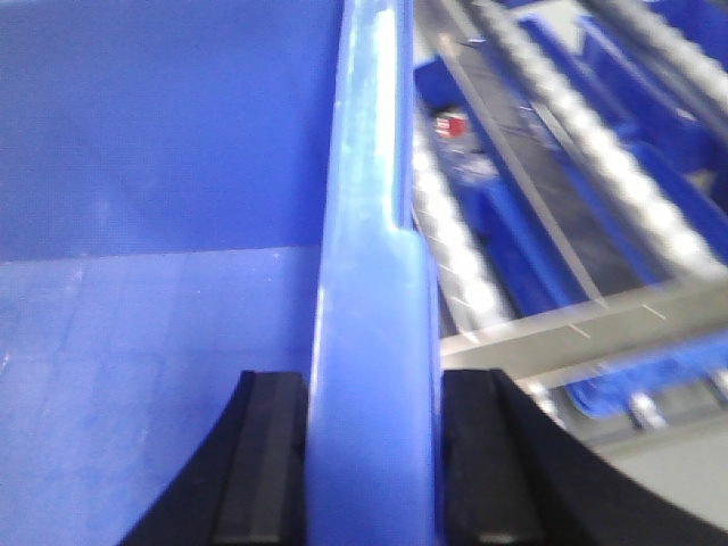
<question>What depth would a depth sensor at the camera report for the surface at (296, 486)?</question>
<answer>The distance between the lens and the surface at (296, 486) is 0.087 metres.</answer>
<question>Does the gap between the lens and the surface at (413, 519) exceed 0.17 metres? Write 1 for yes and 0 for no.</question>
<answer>0</answer>
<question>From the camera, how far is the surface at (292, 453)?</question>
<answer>Relative to the camera, the surface at (292, 453) sits at a depth of 0.089 metres.</answer>
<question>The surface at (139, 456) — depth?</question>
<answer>The surface at (139, 456) is at a depth of 0.272 metres.</answer>
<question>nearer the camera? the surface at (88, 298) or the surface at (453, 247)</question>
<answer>The surface at (88, 298) and the surface at (453, 247) differ in depth, and the closer of them is the surface at (88, 298).</answer>
